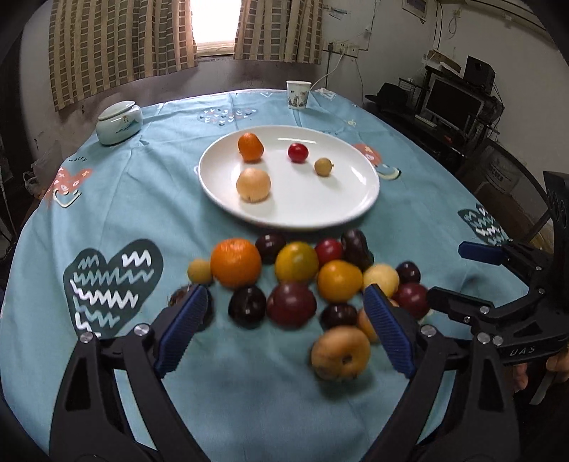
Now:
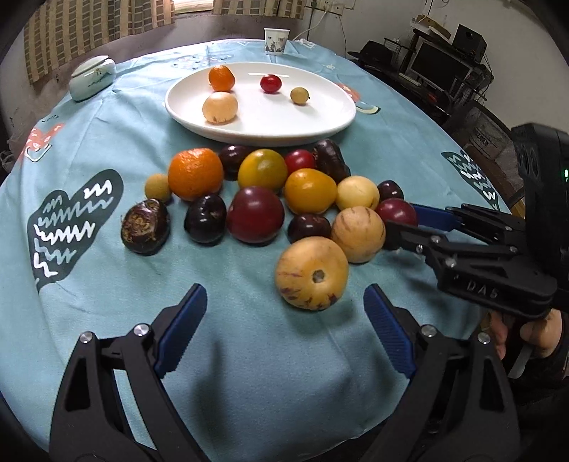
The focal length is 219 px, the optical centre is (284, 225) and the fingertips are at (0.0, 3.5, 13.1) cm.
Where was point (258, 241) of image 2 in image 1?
[294, 326]
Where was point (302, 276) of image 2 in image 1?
[334, 359]
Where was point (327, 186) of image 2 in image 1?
[354, 278]
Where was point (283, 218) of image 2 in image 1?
[315, 306]
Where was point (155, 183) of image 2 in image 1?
[198, 269]
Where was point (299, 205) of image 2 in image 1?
[330, 296]
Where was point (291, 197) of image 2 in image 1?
[323, 289]
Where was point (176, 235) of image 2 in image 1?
[220, 316]
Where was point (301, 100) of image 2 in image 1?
[325, 171]
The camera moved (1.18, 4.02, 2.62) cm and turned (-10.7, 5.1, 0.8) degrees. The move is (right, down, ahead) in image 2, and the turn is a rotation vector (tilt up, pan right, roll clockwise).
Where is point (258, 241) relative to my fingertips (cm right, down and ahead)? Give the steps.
Same point in image 1: (294, 326)
Lens distortion: too large to triangulate
Depth by eye ≈ 14.8 cm
Right of the camera = (x − centre x) × depth / focal length = (258 − 284) × 14.8 / 219 = -1.8 cm
Down from the camera = (y − centre y) × depth / focal length = (241 − 225) × 14.8 / 219 = 1.1 cm
Offset = (right, down, depth) − fingertips = (-1.8, 1.1, 14.8) − (0.0, 3.5, 13.1) = (-1.8, -2.4, 1.7) cm
Would the fingertips close on that exact spot? no
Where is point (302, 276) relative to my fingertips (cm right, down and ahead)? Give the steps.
Same point in image 1: (334, 359)
Lens distortion: too large to triangulate
Depth by eye ≈ 12.1 cm
Right of the camera = (x − centre x) × depth / focal length = (302 − 284) × 12.1 / 219 = 1.0 cm
Down from the camera = (y − centre y) × depth / focal length = (276 − 225) × 12.1 / 219 = 2.8 cm
Offset = (right, down, depth) − fingertips = (1.0, 2.8, 12.1) − (0.0, 3.5, 13.1) = (1.0, -0.7, -1.0) cm
Would the fingertips close on that exact spot? yes
